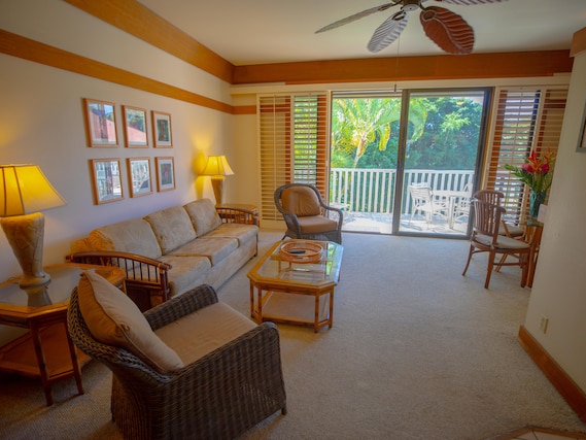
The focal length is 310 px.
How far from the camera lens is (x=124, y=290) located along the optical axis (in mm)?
2110

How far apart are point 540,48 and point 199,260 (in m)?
5.04

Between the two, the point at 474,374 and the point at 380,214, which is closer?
the point at 474,374

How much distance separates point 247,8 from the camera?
3027mm

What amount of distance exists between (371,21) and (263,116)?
92.9 inches

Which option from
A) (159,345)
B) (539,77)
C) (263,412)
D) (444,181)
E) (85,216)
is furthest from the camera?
(444,181)

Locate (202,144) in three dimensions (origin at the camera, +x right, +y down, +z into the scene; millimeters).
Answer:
(-1279, -1063, 4395)

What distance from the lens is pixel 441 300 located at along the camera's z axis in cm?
300

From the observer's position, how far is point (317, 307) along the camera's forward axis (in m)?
2.39

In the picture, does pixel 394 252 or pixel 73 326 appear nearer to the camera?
pixel 73 326

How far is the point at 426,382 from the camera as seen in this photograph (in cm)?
194

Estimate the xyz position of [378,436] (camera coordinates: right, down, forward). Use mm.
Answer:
(437, 1104, 1576)

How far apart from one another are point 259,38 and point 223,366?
12.5 feet

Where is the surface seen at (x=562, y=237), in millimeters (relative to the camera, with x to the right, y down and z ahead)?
(1732, 112, 1967)

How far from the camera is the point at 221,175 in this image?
4.46 metres

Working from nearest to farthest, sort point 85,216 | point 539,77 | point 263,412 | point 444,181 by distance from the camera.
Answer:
point 263,412, point 85,216, point 539,77, point 444,181

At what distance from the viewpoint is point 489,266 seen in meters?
3.26

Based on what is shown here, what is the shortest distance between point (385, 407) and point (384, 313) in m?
1.06

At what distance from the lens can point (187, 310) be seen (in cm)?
188

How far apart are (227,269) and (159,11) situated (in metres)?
2.69

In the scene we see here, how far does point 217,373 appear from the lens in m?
1.36

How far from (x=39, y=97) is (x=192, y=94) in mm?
2053

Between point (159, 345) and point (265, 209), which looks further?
point (265, 209)
